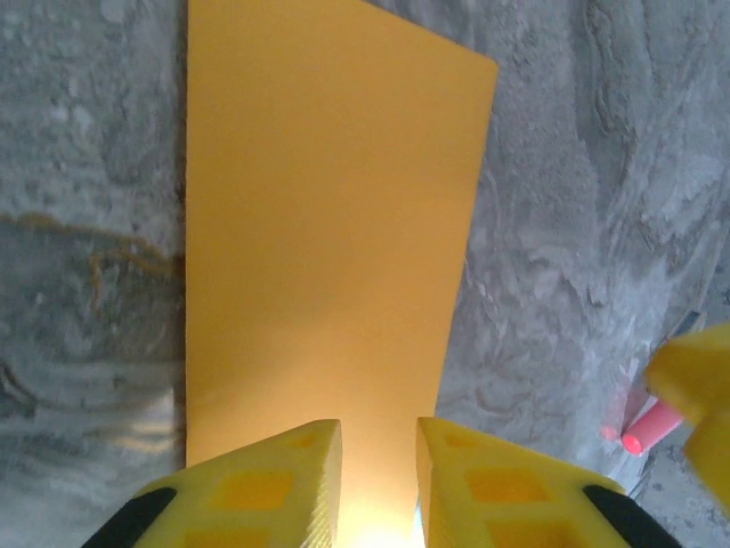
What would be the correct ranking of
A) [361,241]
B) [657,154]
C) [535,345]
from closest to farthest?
[361,241] < [535,345] < [657,154]

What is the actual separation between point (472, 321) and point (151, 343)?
119 mm

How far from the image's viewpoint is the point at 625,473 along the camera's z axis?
502 millimetres

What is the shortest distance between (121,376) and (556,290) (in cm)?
19.5

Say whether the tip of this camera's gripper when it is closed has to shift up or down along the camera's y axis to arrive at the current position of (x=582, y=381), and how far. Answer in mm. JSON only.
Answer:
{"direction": "down", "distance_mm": 36}

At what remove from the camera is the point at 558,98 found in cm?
17.2

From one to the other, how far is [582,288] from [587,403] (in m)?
0.117

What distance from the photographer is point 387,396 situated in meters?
0.150

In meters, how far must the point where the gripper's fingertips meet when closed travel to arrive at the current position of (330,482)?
0.020

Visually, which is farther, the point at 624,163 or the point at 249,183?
the point at 624,163

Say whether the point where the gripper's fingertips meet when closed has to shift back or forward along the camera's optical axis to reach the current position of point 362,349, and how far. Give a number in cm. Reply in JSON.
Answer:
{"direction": "forward", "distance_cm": 4.1}

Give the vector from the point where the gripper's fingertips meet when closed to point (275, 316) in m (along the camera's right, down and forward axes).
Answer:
(-0.025, -0.025, 0.016)

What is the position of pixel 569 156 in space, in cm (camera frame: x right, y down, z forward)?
(8.6, -5.1, 19.1)

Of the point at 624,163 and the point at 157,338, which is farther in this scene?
the point at 624,163

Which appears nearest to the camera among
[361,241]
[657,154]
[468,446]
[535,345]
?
[468,446]

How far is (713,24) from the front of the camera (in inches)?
10.66

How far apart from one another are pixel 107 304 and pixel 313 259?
4.7cm

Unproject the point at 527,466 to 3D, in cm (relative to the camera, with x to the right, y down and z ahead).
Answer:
(2.4, 3.0, 6.9)

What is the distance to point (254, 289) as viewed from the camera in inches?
4.06

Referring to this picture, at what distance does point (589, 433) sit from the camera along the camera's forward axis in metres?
0.343

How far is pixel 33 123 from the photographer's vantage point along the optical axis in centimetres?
6.8

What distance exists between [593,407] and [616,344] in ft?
0.164

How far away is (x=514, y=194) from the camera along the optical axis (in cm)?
17.0

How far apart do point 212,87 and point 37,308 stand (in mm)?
50

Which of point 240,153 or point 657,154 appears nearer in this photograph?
point 240,153

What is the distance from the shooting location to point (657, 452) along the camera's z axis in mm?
632

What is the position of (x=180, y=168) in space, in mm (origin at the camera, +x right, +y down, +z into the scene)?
(-36, -20, 85)
